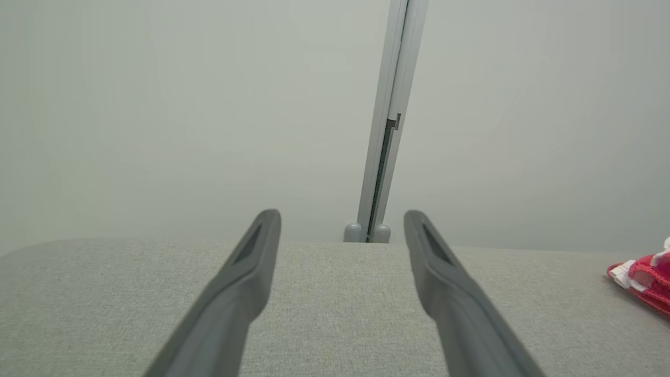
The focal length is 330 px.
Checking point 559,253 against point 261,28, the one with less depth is point 559,253.
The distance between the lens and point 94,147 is 68.8 centimeters.
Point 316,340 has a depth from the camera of 28.3 centimeters.
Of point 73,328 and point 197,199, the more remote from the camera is point 197,199.
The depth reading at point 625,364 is 27.6 centimeters.
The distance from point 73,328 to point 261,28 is 54.1 centimeters.
